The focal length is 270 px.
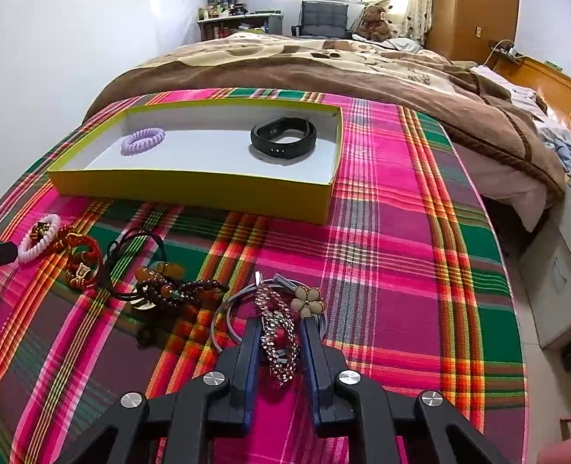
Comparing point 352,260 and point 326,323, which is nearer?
point 326,323

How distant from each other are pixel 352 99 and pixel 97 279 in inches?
15.60

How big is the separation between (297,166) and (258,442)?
0.201 meters

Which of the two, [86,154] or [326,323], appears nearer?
[326,323]

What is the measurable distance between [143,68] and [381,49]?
43.78 inches

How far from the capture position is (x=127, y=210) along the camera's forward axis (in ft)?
0.626

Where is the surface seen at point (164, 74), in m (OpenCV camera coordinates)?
(-0.388, -0.530, 0.720)

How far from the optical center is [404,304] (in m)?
0.137

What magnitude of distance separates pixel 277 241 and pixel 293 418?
103 mm

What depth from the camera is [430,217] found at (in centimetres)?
18.7

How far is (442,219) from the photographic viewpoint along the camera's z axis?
18.6cm

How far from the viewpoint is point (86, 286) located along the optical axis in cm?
14.0

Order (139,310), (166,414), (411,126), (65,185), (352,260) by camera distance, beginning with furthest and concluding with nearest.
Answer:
1. (411,126)
2. (65,185)
3. (352,260)
4. (139,310)
5. (166,414)

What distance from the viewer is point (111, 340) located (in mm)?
117

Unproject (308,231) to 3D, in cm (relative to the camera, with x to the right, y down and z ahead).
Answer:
(1.5, 0.0, 17.5)

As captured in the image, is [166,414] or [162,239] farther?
[162,239]

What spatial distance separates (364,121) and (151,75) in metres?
0.772

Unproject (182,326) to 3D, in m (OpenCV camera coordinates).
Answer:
(-0.053, 0.048, 0.127)

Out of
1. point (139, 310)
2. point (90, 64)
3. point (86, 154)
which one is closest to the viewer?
point (139, 310)

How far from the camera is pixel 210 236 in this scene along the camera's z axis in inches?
6.74

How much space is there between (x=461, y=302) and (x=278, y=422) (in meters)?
0.125

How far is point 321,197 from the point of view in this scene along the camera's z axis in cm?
16.1

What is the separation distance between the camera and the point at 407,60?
1013mm
